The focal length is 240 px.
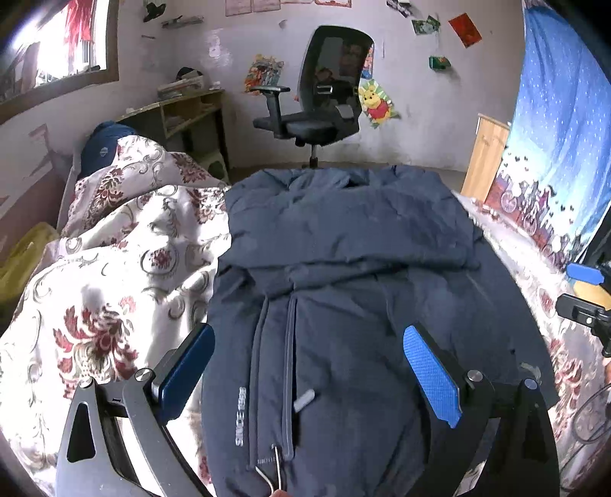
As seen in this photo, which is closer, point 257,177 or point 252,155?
point 257,177

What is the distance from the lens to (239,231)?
0.34 metres

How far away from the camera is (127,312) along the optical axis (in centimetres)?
21.8

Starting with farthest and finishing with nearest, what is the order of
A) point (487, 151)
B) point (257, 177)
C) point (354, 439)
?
point (487, 151), point (257, 177), point (354, 439)

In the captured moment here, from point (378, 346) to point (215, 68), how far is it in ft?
6.43

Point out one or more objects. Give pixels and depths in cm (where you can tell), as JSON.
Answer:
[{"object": "black office chair", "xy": [317, 99], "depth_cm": 84.6}, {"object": "yellow bag", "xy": [19, 264]}, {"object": "floral bedspread", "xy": [115, 268], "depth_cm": 24.1}, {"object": "blue curtain", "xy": [554, 134]}, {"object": "wooden desk", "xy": [183, 111], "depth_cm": 86.7}, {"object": "large dark navy padded jacket", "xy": [344, 249], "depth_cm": 29.8}]

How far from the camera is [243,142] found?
1687 millimetres

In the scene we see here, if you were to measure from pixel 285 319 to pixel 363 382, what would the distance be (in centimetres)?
10.3

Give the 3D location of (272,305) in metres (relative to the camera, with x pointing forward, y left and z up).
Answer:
(0.259, 0.039, -0.055)

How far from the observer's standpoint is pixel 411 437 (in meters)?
0.13

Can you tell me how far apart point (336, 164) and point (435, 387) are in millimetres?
1989

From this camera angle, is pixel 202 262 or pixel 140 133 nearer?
pixel 202 262

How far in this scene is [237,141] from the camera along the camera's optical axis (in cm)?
167.8

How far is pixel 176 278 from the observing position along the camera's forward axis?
0.951ft

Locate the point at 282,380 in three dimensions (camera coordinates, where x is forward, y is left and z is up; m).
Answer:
(0.170, 0.020, -0.100)

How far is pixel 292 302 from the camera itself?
0.26 meters

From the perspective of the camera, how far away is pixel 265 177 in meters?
0.48

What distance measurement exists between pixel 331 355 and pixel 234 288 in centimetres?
15.3
